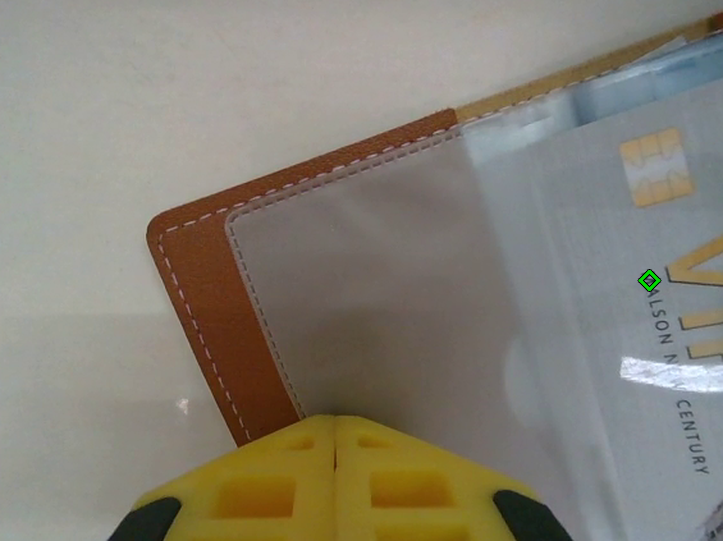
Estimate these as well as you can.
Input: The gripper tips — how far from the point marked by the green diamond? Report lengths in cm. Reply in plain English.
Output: Straight-line range from the fingertips to the point marked by the green diamond: 6.4 centimeters.
